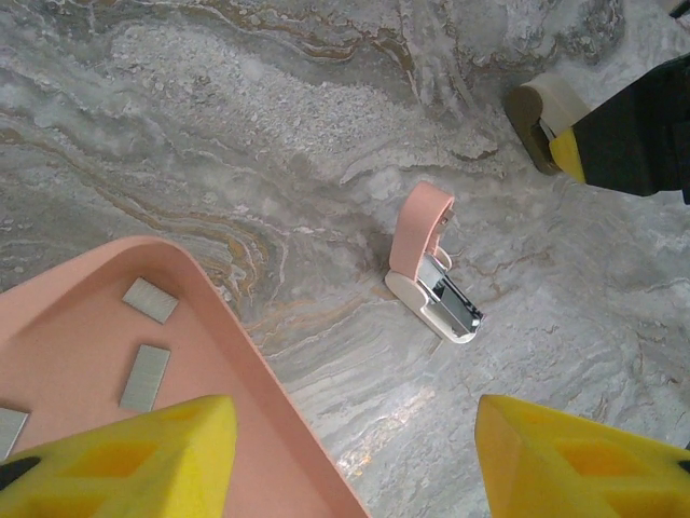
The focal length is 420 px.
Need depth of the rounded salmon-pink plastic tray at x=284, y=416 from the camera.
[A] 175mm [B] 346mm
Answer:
[A] 175mm
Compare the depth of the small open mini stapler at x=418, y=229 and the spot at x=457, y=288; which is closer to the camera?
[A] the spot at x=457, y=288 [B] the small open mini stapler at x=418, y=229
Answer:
[B] the small open mini stapler at x=418, y=229
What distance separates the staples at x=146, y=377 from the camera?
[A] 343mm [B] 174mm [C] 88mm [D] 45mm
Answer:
[B] 174mm
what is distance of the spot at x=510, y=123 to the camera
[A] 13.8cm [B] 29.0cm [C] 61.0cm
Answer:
[B] 29.0cm
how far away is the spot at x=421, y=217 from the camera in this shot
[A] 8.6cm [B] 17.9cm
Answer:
[B] 17.9cm
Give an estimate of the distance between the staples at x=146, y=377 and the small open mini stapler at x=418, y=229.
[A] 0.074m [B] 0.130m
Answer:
[B] 0.130m
